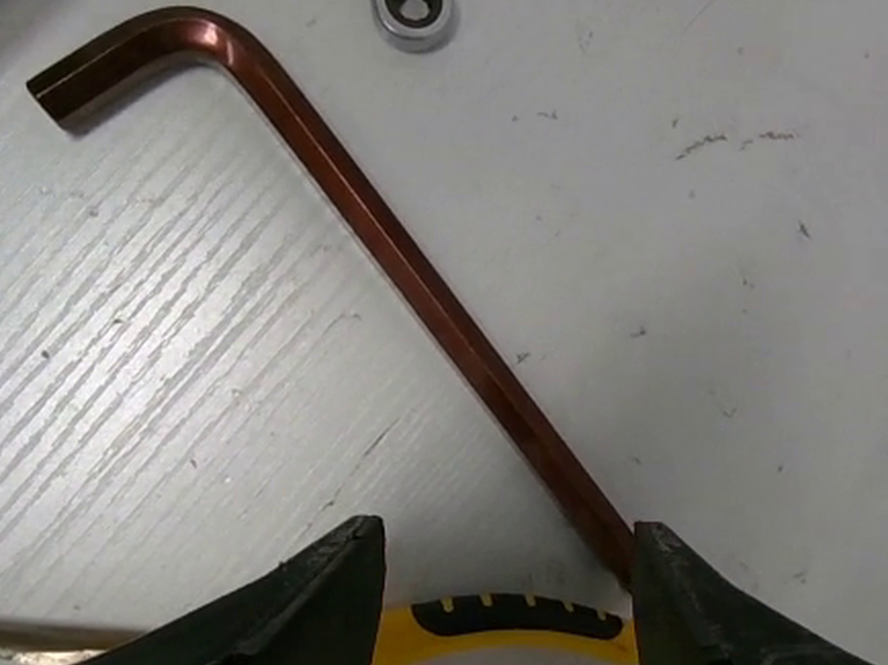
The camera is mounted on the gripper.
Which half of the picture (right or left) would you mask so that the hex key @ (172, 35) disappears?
left
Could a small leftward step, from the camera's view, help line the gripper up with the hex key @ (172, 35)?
yes
